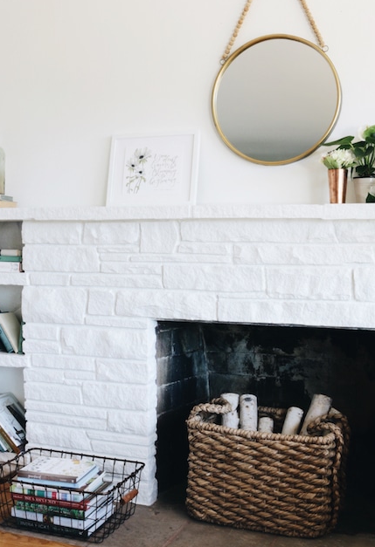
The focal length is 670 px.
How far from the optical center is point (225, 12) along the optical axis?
2.57 m

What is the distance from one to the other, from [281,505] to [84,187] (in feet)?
4.77

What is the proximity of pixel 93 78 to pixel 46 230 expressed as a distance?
2.19ft

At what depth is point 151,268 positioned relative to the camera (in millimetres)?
2547

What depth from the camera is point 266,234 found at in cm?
239

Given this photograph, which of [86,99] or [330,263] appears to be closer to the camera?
[330,263]

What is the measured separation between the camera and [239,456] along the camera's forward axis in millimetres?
2377

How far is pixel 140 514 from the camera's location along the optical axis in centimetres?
251

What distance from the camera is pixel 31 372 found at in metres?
2.75

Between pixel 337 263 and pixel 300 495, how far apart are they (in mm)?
809

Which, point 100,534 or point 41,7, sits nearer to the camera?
point 100,534

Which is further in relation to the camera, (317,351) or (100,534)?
(317,351)

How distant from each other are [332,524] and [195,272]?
101 centimetres

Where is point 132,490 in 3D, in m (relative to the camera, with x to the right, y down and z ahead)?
(-0.20, 0.80, 2.46)

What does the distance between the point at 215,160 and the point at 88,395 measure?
1.05 m

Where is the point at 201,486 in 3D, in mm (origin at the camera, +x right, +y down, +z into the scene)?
(50, 773, 2438)

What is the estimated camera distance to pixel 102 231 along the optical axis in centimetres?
261

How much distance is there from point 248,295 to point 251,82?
0.80 metres

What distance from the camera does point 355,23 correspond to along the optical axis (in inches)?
94.5

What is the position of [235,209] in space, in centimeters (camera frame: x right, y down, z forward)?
(17, -23, 237)

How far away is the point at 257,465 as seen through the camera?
2.36 meters
